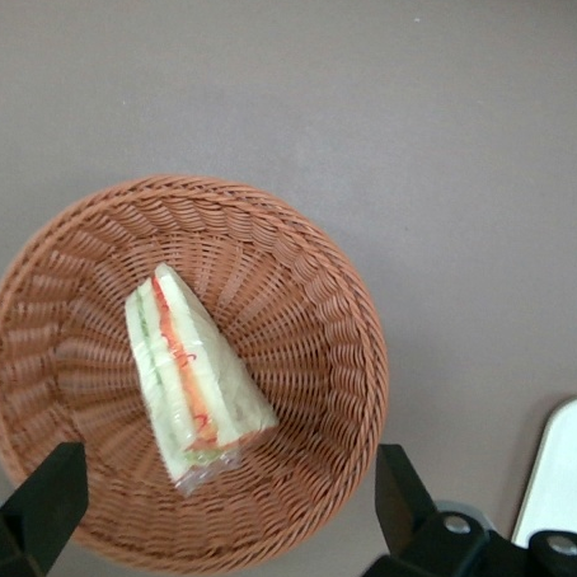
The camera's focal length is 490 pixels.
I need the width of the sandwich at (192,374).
0.063 m
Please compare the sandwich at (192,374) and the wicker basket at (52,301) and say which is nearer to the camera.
The sandwich
